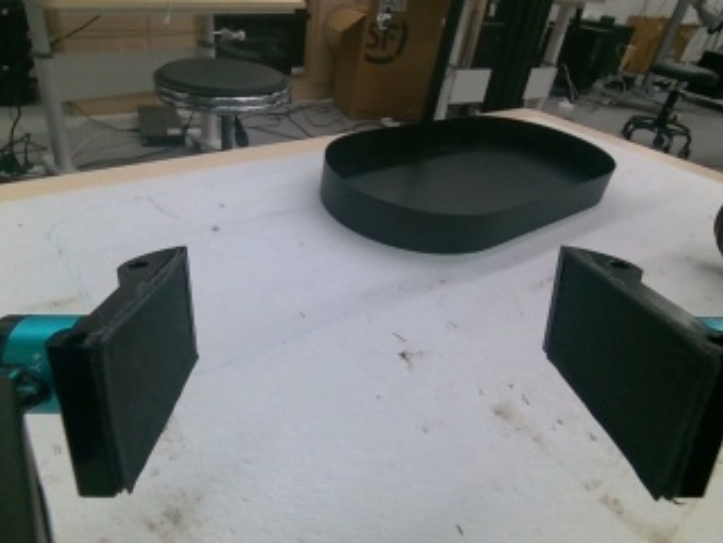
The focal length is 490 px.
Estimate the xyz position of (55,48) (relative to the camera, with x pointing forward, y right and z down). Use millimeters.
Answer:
(1509, -989, -719)

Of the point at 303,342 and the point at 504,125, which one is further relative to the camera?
the point at 504,125

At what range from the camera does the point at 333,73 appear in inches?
112.12

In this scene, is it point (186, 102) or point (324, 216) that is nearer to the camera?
point (324, 216)

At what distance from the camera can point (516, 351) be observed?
10.25 inches

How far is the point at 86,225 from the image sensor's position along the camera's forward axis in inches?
11.84

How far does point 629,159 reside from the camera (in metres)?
0.570

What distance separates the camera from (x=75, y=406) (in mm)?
66

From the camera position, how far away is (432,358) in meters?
0.246

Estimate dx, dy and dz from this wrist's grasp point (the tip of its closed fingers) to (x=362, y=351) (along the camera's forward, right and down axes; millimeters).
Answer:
(129, -2, 32)

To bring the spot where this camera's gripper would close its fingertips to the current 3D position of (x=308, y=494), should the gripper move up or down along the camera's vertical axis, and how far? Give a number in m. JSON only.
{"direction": "down", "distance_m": 0.073}

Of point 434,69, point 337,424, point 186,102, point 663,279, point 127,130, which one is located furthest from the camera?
point 127,130

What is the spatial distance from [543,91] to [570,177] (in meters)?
2.338

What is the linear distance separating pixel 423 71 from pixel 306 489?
9.081ft

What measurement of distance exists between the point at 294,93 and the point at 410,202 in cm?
266.1

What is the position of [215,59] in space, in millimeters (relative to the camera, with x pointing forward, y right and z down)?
(1228, -374, -540)

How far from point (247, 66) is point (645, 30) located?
12.095 feet

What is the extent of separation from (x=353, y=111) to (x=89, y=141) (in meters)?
1.344

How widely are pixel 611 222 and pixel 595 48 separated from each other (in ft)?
12.535

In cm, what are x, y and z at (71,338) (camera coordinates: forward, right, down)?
(6.6, -4.1, 0.9)

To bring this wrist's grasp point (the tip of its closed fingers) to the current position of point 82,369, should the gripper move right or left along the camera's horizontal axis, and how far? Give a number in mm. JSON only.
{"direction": "left", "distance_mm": 40}

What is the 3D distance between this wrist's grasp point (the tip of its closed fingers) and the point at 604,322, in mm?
48

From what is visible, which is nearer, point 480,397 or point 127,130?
point 480,397

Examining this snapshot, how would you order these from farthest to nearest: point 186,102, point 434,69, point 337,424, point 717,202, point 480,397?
point 186,102 → point 717,202 → point 434,69 → point 480,397 → point 337,424

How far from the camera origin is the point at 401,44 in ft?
8.325

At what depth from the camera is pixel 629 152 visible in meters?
0.594

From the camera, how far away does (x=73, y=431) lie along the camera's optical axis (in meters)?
0.068
